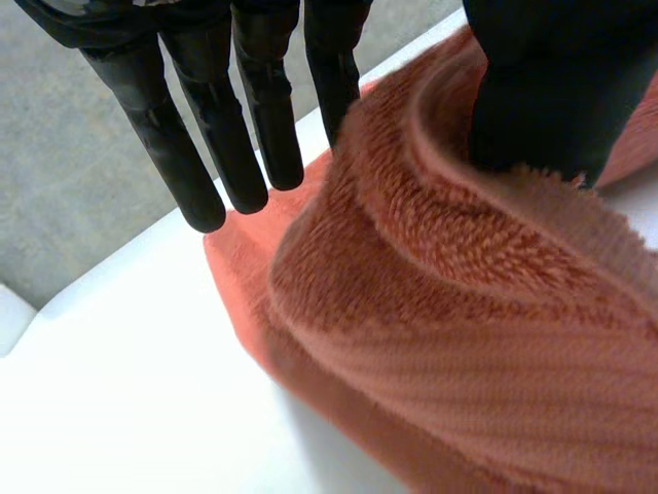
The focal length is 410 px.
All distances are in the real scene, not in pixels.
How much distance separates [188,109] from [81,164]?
173 mm

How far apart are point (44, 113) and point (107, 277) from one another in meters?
0.244

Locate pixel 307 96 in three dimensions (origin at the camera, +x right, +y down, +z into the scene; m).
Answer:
(-0.036, -0.250, 0.652)

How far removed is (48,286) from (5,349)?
0.456ft

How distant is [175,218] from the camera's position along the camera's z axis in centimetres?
58.1

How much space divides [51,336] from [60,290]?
213mm

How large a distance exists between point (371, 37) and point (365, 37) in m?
0.011

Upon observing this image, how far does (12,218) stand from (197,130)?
0.960ft

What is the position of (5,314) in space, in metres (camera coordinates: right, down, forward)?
(-0.444, 0.088, 0.548)

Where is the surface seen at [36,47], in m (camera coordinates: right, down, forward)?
(-0.382, -0.264, 0.521)

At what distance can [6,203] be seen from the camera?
0.568 metres

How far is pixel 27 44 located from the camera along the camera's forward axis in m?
0.517

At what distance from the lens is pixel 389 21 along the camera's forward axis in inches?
25.79

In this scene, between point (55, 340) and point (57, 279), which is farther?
point (57, 279)

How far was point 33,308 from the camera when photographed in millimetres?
604

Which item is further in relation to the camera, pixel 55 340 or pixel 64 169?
pixel 64 169

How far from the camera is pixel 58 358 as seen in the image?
0.378 metres

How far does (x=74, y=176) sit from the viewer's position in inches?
22.99

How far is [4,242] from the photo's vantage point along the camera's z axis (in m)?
0.583

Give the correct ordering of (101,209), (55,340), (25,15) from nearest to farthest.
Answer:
(55,340), (25,15), (101,209)

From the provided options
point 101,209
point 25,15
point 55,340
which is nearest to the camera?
point 55,340

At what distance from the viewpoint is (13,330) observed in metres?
0.538

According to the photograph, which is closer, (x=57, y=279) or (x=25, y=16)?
(x=25, y=16)
